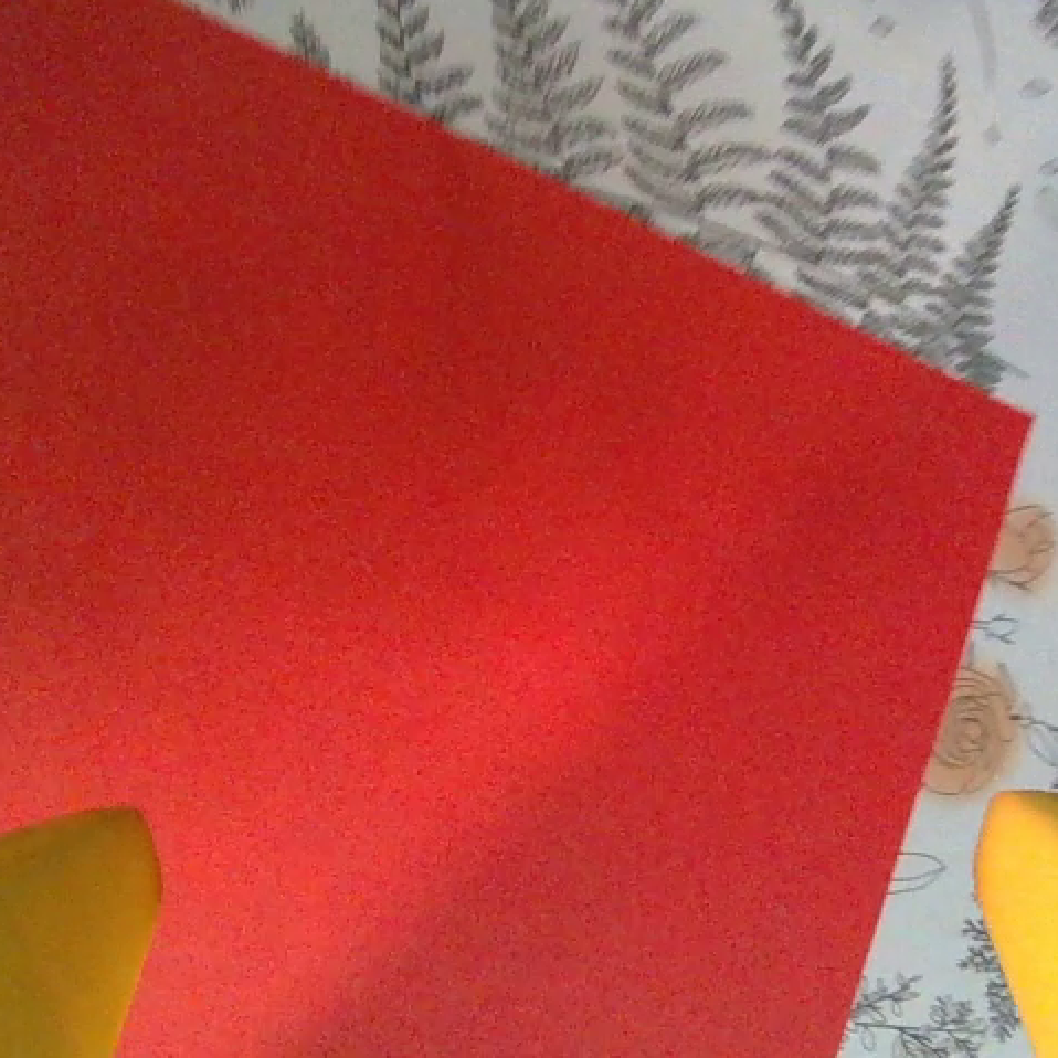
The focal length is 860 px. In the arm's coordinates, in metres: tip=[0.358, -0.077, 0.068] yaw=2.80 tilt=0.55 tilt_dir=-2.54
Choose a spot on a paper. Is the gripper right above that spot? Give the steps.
Paper: at (409, 573)
Spot straight below the gripper: (458, 734)
Offset right in the picture ≈ -0.007 m
Offset up in the picture ≈ 0.027 m
Picture right, in the arm's axes = (cos(yaw), sin(yaw)) = (cos(2.80), sin(2.80)) = (-0.942, 0.335)
Picture up, in the arm's axes = (-sin(yaw), cos(yaw)) = (-0.335, -0.942)
Move = offset right × picture right + offset up × picture up = -0.007 × (-0.942, 0.335) + 0.027 × (-0.335, -0.942) = (-0.002, -0.028) m
Goal = tip + move = (0.358, -0.077) + (-0.002, -0.028) = (0.356, -0.105) m
Distance to move = √((-0.002)² + (-0.028)²) = 0.028 m
Lined up (within 0.02 m)? 0.028 ≥ 0.02, so no
